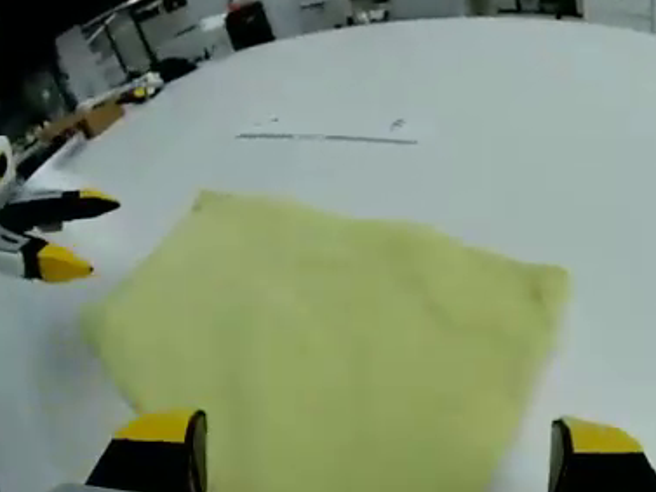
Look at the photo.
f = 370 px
- Between the surface at [143, 190] and the surface at [261, 58], which is nearer the lens?
- The surface at [143, 190].
- does the surface at [428, 82] sit further than 84 cm away from the lens
Reply YES or NO.
- NO.
- How much distance separates the camera from the surface at [303, 440]? Report lengths in centimetres.
- 18.0 cm.
